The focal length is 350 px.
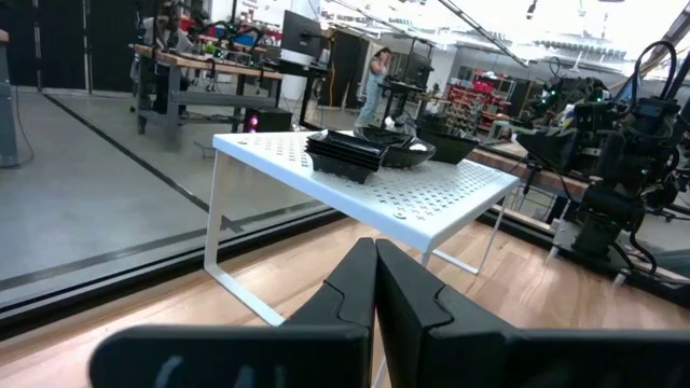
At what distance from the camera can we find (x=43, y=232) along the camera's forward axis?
68.77 inches

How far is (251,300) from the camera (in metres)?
0.352

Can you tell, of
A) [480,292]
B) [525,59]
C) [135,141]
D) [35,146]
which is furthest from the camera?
[525,59]

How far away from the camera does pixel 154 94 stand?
155.31 inches

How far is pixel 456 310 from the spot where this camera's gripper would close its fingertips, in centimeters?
4.7

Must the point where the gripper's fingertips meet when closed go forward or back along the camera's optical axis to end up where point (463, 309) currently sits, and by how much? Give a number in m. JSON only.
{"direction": "back", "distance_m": 0.046}

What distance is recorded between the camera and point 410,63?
170.45 inches

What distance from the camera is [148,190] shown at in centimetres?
242.7

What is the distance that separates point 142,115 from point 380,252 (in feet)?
14.576

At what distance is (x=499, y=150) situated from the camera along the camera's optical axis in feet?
6.214

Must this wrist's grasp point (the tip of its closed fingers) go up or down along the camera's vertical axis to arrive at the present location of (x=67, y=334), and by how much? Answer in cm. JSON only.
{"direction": "down", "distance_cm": 8.7}

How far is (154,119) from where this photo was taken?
3.774m

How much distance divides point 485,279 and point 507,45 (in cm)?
433.5

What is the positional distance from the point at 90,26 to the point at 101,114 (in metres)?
1.028

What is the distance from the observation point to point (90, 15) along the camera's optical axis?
12.626ft

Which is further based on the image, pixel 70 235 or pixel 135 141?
pixel 135 141

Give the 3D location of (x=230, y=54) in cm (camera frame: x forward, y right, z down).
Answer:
(378.1, -127.5, -155.7)

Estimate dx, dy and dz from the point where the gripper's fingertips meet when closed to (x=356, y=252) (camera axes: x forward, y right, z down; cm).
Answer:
(-1.7, -0.8, -0.4)

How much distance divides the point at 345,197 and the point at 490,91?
14.777 feet

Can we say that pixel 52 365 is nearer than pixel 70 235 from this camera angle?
Yes

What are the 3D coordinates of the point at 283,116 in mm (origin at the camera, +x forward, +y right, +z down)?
(4025, -742, -928)

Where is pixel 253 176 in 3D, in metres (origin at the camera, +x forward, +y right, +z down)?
(3.099, -0.829, -0.188)

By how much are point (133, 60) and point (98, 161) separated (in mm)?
2159

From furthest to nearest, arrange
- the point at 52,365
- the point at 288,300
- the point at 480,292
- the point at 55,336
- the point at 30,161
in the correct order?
the point at 30,161
the point at 480,292
the point at 288,300
the point at 55,336
the point at 52,365

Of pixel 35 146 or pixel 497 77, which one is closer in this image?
pixel 35 146

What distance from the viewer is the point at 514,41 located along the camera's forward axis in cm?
399.5

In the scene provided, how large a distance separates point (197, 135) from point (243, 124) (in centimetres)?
59.0
